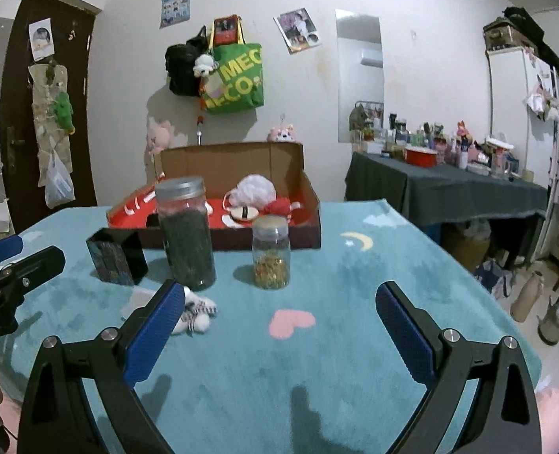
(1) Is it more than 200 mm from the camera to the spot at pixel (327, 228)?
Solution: yes
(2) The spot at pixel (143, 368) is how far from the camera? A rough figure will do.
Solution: 6 cm
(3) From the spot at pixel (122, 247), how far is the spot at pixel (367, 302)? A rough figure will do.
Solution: 29 cm
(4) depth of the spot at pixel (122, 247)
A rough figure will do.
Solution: 24 cm
